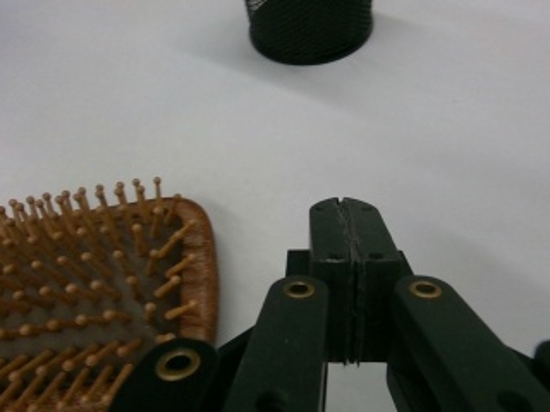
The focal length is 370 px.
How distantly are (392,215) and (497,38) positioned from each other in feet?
0.48

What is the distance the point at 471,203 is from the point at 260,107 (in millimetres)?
123

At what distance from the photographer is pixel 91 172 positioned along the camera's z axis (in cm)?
20.5

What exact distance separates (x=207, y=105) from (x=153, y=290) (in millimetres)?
118

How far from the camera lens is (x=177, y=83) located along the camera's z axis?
23.7 centimetres

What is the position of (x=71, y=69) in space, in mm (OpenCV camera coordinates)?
(-136, -92, 263)

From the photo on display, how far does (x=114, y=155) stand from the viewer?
0.21m

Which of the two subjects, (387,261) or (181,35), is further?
(181,35)

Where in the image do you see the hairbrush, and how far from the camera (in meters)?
[74, 284], 0.154 meters

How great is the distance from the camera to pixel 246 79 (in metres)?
0.23

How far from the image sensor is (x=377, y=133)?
190 millimetres

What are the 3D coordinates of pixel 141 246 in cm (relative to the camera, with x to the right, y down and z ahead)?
(-5.2, 1.6, 15.3)

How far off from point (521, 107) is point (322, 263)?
0.17 m

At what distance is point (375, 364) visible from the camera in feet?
0.41

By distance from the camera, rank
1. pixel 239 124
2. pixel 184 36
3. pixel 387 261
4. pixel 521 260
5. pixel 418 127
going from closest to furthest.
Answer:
pixel 387 261, pixel 521 260, pixel 418 127, pixel 239 124, pixel 184 36

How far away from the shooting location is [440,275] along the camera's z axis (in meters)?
0.14

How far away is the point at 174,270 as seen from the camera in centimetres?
14.7

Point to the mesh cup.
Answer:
(311, 28)

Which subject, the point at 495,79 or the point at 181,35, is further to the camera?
the point at 181,35
